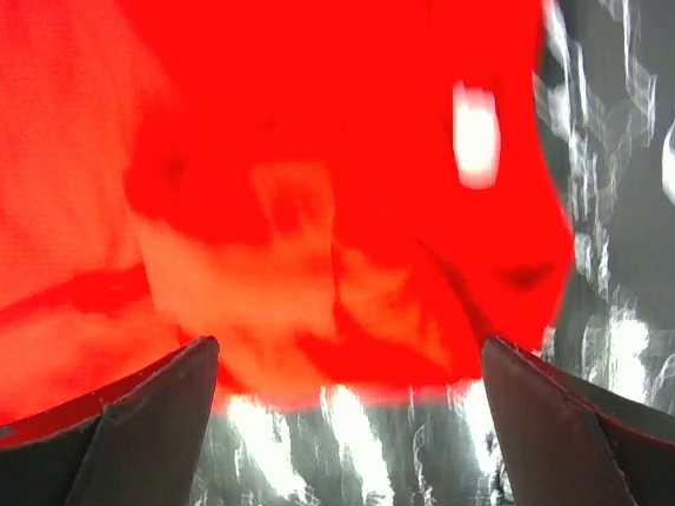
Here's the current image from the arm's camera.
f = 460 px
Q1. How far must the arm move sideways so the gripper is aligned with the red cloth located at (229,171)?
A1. 58mm left

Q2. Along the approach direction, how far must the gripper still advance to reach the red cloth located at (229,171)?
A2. Around 105mm

